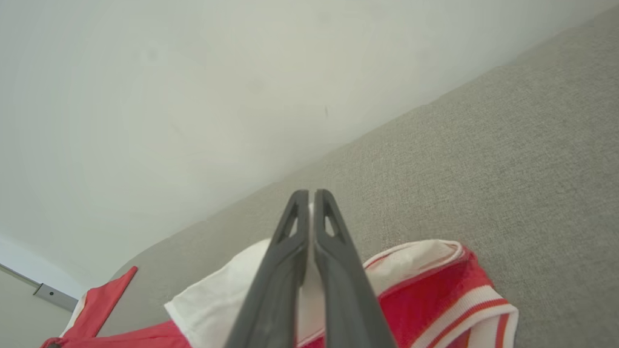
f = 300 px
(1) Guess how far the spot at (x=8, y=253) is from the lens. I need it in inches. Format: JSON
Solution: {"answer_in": 38.3}
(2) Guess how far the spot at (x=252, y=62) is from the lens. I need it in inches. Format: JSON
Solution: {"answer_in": 18.3}
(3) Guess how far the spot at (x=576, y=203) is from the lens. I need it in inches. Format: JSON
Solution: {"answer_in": 6.2}
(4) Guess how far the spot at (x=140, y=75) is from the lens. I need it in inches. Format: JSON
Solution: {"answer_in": 20.0}
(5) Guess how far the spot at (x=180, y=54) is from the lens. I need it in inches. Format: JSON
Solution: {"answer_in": 18.5}
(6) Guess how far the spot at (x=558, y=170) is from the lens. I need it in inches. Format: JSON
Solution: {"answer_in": 6.9}
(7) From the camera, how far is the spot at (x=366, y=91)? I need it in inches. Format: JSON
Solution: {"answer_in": 18.5}
